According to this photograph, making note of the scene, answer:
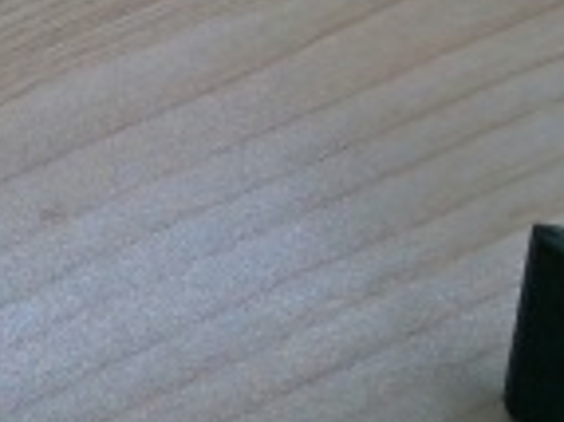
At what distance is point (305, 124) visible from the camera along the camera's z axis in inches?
4.96

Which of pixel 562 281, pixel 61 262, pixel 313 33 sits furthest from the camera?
pixel 313 33

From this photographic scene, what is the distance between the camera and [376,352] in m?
0.111

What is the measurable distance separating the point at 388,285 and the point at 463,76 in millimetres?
38

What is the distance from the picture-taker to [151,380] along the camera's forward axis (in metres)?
0.104

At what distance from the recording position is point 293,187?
0.121 metres

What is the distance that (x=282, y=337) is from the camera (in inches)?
4.31

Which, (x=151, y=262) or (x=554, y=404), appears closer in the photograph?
(x=554, y=404)

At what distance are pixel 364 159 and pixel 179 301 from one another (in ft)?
0.113

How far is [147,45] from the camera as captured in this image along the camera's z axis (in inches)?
5.06

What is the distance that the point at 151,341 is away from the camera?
10.6 centimetres

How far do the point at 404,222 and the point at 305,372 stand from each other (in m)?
0.026

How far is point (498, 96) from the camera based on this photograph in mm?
134

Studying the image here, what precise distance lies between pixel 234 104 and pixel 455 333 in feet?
0.143

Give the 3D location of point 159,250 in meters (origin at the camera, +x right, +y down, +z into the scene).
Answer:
(-0.016, 0.005, 0.112)

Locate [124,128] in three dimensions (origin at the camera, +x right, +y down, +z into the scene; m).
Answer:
(-0.023, -0.012, 0.121)

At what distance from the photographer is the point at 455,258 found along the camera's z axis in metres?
0.120

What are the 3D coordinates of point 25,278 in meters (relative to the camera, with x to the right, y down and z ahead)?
(-0.033, 0.009, 0.107)

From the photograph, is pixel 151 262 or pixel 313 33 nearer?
pixel 151 262

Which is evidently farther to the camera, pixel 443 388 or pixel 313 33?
pixel 313 33

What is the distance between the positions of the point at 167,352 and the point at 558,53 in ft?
0.253

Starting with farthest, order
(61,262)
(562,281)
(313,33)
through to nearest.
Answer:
(313,33) → (61,262) → (562,281)

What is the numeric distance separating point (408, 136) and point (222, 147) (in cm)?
2.7
